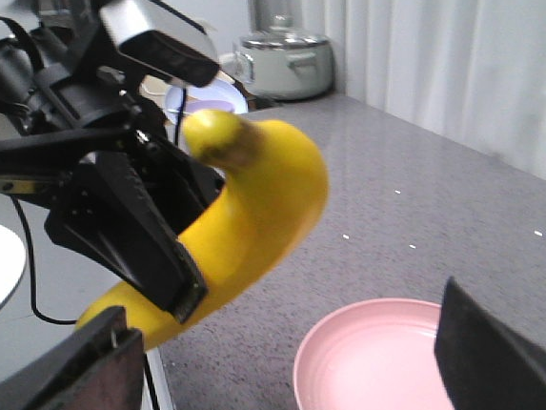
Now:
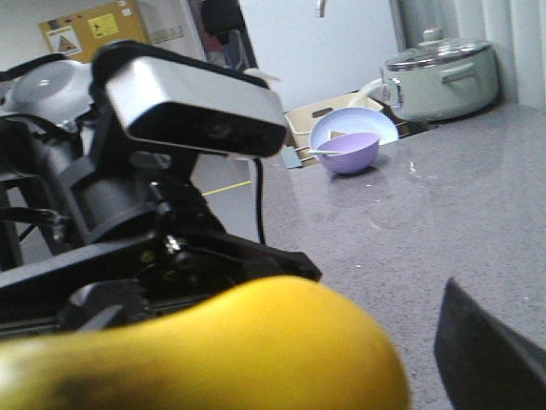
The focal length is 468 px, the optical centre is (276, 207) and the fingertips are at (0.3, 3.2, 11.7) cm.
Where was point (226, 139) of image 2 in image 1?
[178, 67]
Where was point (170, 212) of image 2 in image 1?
[141, 112]
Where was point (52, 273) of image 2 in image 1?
[53, 144]
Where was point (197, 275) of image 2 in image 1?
[147, 167]
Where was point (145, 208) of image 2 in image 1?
[121, 107]
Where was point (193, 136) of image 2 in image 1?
[159, 60]
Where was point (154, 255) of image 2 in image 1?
[124, 144]
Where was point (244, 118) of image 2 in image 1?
[197, 53]
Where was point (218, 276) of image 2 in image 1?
[166, 170]
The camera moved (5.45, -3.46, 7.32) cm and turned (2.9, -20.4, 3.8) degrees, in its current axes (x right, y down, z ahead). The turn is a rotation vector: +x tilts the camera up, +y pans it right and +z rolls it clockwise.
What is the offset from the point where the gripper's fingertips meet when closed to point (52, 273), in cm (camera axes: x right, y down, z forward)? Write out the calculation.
Same point in image 1: (53, 144)
Lens distortion: small
With the camera's turn undone = (53, 144) rotated by (-2.9, 20.4, -3.8) degrees = (232, 181)
Parallax in x = 232 - 52 = 180 px
Pixels from centre = 232 - 276 = -44 px
Depth = (focal length × move right - pixels from centre × move ahead) / parallax = (468 × 5.45 - (-44) × 7.32) / 180 = (2550.6 - (-322.08)) / 180 = 2872.68 / 180 = 16.0 cm
Right of the camera = (x - centre x) × depth / focal length = (52 - 276) × 16.0 / 468 = -7.7 cm
Down from the camera = (y - centre y) × depth / focal length = (273 - 207) × 16.0 / 468 = 2.3 cm
Offset = (right, down, depth) - fingertips = (-7.7, 2.3, 16.0) - (0.3, 3.2, 11.7) = (-8.0, -0.9, 4.3) cm
If I closed now, would that point be between the fingertips? no
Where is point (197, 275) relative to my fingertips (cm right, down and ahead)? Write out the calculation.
Same point in image 1: (147, 167)
Lens distortion: small
With the camera's turn undone = (147, 167) rotated by (-2.9, 20.4, -3.8) degrees = (315, 195)
Parallax in x = 315 - 197 = 118 px
Pixels from centre = 315 - 276 = 39 px
Depth = (focal length × move right - pixels from centre × move ahead) / parallax = (468 × 5.45 - 39 × 7.32) / 118 = (2550.6 - 285.48) / 118 = 2265.12 / 118 = 19.2 cm
Right of the camera = (x - centre x) × depth / focal length = (197 - 276) × 19.2 / 468 = -3.2 cm
Down from the camera = (y - centre y) × depth / focal length = (275 - 207) × 19.2 / 468 = 2.8 cm
Offset = (right, down, depth) - fingertips = (-3.2, 2.8, 19.2) - (0.3, 3.2, 11.7) = (-3.5, -0.4, 7.5) cm
If I closed now, would that point be between the fingertips? no
